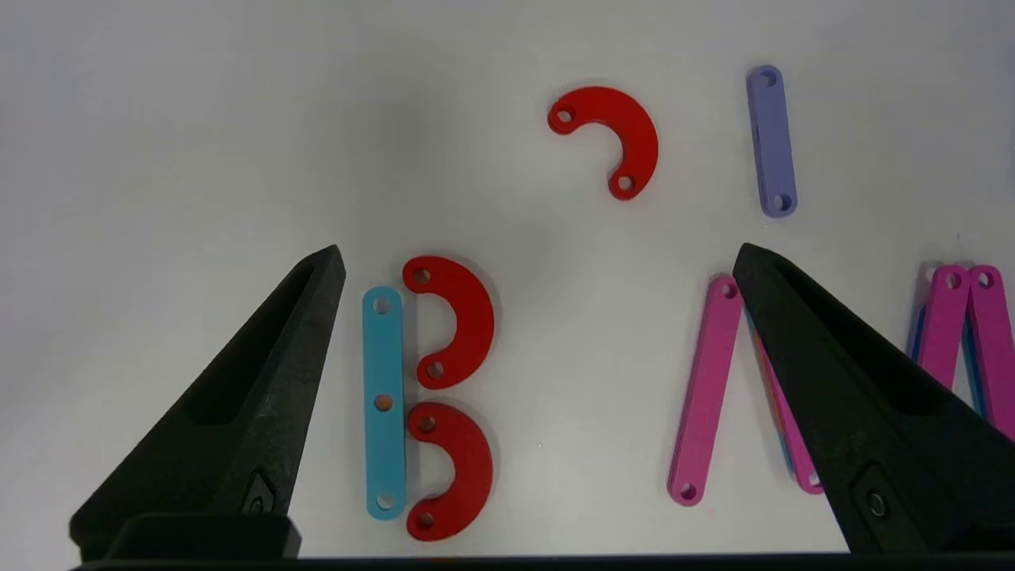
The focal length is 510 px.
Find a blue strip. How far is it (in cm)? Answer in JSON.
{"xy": [382, 300], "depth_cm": 27.1}
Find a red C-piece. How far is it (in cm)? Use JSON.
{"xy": [597, 104], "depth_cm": 28.4}
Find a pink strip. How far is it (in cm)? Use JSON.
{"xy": [724, 302], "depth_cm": 28.3}
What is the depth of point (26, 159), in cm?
27.1
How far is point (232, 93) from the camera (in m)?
0.279
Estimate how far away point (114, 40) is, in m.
0.277
